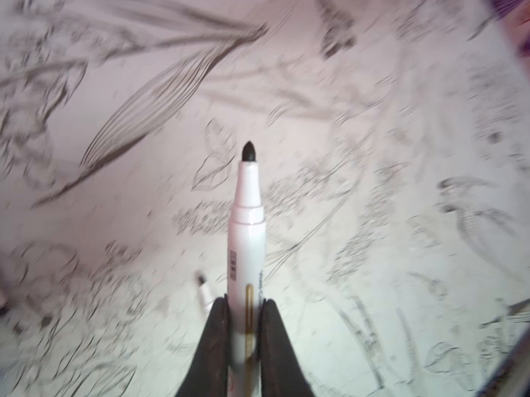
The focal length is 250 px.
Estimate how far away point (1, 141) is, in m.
0.184
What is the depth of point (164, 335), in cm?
18.7
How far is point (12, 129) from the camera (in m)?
0.188
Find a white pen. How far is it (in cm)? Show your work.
Location: (246, 222)
Edges: (227, 269), (263, 269)
Apparent size = 263 - 227 = 36 px
True size ≈ 1.2 cm
Depth = focal length · true size / apparent size = 250 · 1.2 / 36 = 8.3 cm
